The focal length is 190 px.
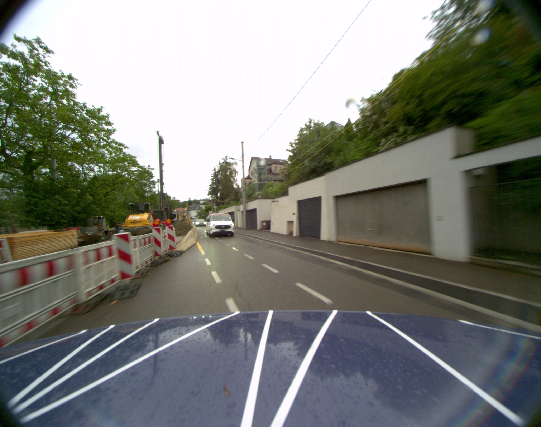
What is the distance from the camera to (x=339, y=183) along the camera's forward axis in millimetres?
8779

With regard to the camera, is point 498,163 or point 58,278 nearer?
point 58,278

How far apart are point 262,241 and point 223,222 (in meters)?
5.03

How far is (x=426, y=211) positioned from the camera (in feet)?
18.4

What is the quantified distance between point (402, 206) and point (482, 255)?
2.25 metres

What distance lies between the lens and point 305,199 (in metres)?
11.8

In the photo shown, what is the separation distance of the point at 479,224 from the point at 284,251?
6.33 m

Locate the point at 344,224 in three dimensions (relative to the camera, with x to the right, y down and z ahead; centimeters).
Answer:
(339, 39, 878)

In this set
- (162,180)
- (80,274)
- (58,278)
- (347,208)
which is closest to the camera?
(58,278)

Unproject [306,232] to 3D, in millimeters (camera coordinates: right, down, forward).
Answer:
(2186, 1069, 12016)

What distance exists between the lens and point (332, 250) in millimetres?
7988

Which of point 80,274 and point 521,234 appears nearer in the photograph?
point 80,274

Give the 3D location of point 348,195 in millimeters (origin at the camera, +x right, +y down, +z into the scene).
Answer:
(3342, -895, 8262)

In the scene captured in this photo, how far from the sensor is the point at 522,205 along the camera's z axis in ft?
15.0

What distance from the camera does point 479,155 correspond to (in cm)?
514

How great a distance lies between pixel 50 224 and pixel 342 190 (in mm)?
20332

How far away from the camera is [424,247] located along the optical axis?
5.66m

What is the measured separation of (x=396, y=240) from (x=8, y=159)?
916 inches

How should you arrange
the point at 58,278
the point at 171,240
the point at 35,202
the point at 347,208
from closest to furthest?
the point at 58,278, the point at 171,240, the point at 347,208, the point at 35,202

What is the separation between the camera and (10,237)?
7.73m

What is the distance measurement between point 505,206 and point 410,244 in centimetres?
229

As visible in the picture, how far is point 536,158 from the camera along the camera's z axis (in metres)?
3.58

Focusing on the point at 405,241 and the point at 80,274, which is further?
the point at 405,241
